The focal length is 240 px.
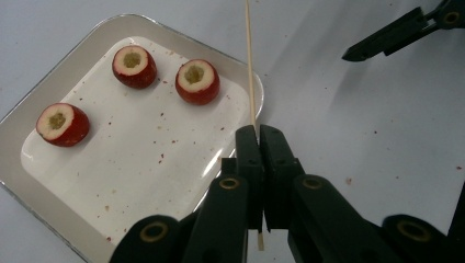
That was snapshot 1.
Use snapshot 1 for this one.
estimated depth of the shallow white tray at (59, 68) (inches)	7
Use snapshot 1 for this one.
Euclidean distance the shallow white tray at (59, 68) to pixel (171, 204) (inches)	5
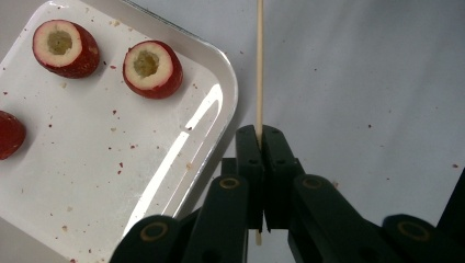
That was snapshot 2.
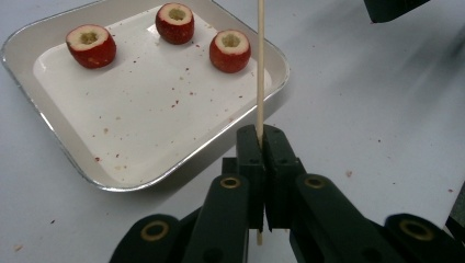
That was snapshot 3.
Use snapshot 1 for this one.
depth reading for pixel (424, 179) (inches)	6
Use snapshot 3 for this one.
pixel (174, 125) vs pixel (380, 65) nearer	pixel (174, 125)
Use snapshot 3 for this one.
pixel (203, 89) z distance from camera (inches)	7
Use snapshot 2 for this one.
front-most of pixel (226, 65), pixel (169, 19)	pixel (226, 65)
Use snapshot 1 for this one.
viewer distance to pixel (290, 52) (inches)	7
